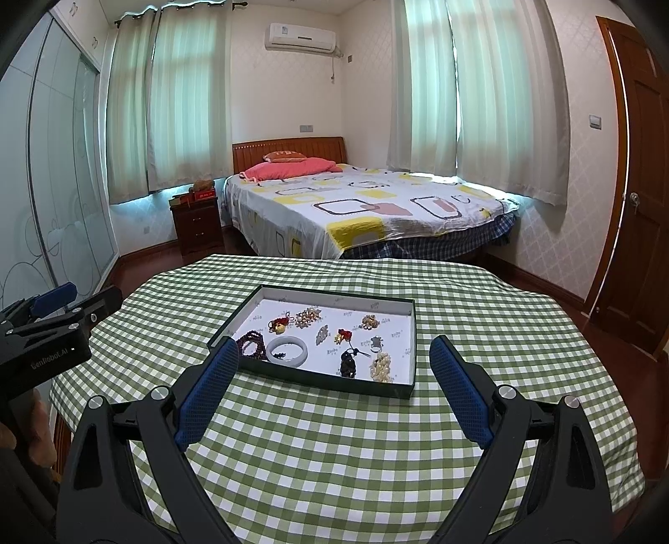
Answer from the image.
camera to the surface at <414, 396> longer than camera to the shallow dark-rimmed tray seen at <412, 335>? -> no
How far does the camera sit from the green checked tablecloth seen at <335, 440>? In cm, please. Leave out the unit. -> 27
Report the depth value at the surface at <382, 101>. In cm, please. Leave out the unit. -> 221
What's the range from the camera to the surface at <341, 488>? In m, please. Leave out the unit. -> 0.21
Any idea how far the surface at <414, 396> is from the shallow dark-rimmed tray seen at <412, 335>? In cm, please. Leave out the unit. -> 12
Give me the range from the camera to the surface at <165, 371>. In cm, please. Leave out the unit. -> 36
